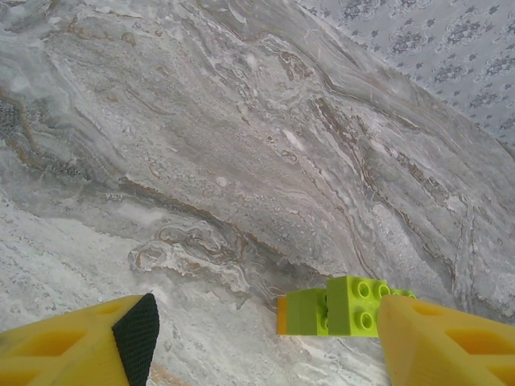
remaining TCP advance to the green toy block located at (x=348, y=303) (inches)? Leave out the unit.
2.4
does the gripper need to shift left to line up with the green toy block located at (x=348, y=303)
no
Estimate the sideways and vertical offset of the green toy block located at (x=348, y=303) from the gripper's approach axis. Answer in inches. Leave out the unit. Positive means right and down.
1.8, 2.2
